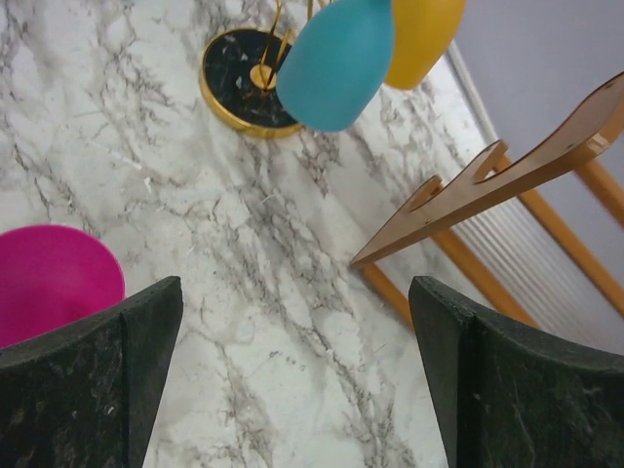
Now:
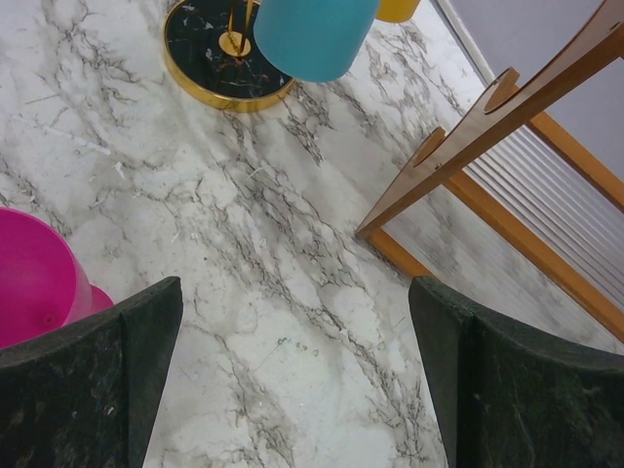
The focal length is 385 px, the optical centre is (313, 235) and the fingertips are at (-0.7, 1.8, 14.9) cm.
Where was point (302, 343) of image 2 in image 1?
[292, 358]
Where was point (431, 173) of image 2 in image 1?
[422, 225]
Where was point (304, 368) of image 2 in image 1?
[291, 380]
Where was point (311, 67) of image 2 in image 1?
[324, 119]
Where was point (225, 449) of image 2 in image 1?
[213, 445]
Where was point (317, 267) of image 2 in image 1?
[312, 291]
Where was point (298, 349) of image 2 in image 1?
[287, 363]
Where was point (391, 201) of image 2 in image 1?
[387, 240]
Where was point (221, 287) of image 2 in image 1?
[226, 299]
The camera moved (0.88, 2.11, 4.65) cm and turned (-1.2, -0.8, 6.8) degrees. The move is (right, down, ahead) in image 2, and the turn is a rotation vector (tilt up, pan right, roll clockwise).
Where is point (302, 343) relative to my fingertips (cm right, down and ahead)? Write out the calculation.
In image 1: (292, 358)
Lens distortion: small, but the shift is too small to rely on once the turn is undone
Estimated depth ≈ 37.6 cm
Right of the camera = (x - centre x) × depth / focal length = (302 - 313) × 37.6 / 385 = -1.1 cm
Down from the camera = (y - centre y) × depth / focal length = (343 - 235) × 37.6 / 385 = 10.5 cm
Offset = (right, down, depth) - fingertips = (-1.1, 10.5, 37.6) - (-0.7, 1.8, 14.9) = (-0.4, 8.7, 22.7) cm
Would closing now pinch that exact spot? no
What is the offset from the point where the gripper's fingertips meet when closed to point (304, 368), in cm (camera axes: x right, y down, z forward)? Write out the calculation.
In image 1: (291, 380)
Lens distortion: small
With the camera's turn undone = (291, 380) rotated by (1.2, 0.8, -6.8) degrees = (313, 372)
Disparity in x = 313 - 304 = 9 px, too small to triangulate
Estimated depth ≈ 36.9 cm
Right of the camera = (x - centre x) × depth / focal length = (304 - 313) × 36.9 / 385 = -0.9 cm
Down from the camera = (y - centre y) × depth / focal length = (368 - 235) × 36.9 / 385 = 12.7 cm
Offset = (right, down, depth) - fingertips = (-0.9, 12.7, 36.9) - (-0.7, 1.8, 14.9) = (-0.2, 10.9, 22.0) cm
Would closing now pinch that exact spot? no
